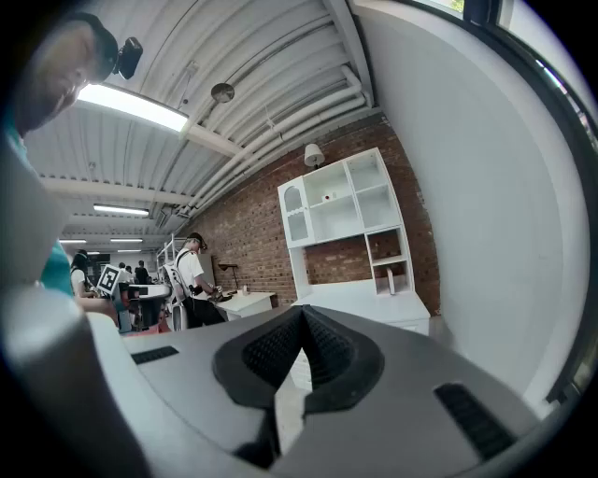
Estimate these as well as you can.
- Which is nearer to the camera, would you say: point (217,203) or point (367,268)?
- point (367,268)
- If you measured from the camera, how much farther would point (271,192) be than point (368,258) in centimeters? Spell it out.
- sixty-one centimetres
- How far apart, point to point, are point (217,203) and point (285,226) in centimeters? Spell it out.
- two hundred twelve centimetres
- what is distance of point (285,226) to the camera
I need it in centimeters. Spell it out.
- one hundred thirty-seven centimetres
- Depth check: is point (251,188) in front of point (342,278) from the camera's point of view? Write 1 for yes and 0 for no.
- 0
